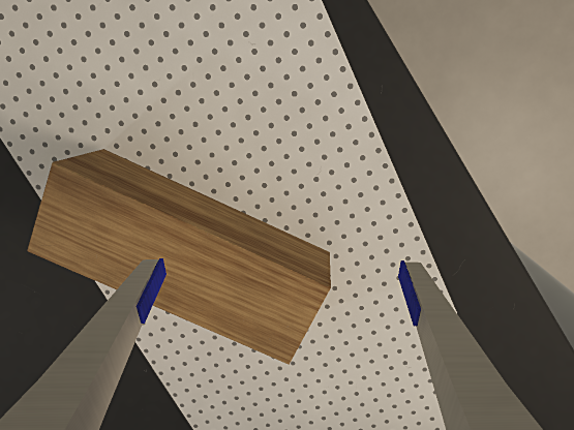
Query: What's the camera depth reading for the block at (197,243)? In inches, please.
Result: 9.0 inches
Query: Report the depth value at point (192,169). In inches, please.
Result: 10.7 inches
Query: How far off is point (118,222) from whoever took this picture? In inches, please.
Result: 9.0 inches
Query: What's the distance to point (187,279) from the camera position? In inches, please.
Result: 9.3 inches
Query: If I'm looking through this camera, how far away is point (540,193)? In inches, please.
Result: 38.8 inches
